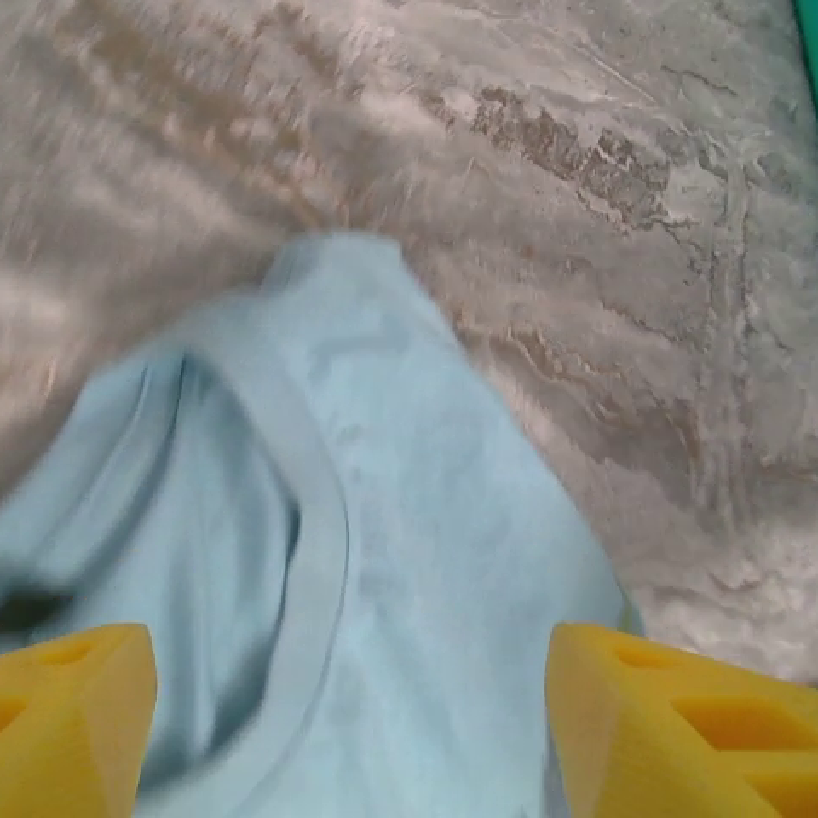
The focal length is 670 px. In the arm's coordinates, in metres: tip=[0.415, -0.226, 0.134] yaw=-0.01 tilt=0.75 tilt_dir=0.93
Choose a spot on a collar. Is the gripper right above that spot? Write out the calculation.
Collar: at (324, 546)
Where the gripper would land: (173, 587)
Offset right in the image ≈ 0.042 m
Offset up in the image ≈ 0.010 m
Image right, in the arm's axes = (cos(yaw), sin(yaw)) = (cos(-0.01), sin(-0.01)) = (1.000, -0.010)
Image up, in the arm's axes = (-sin(yaw), cos(yaw)) = (0.010, 1.000)
Move = offset right × image right + offset up × image up = 0.042 × (1.000, -0.010) + 0.010 × (0.010, 1.000) = (0.042, 0.010) m
Goal = tip + move = (0.415, -0.226) + (0.042, 0.010) = (0.457, -0.216) m
Length of the move = √(0.042² + 0.010²) = 0.043 m
Lined up (within 0.02 m)? 0.043 ≥ 0.02, so no
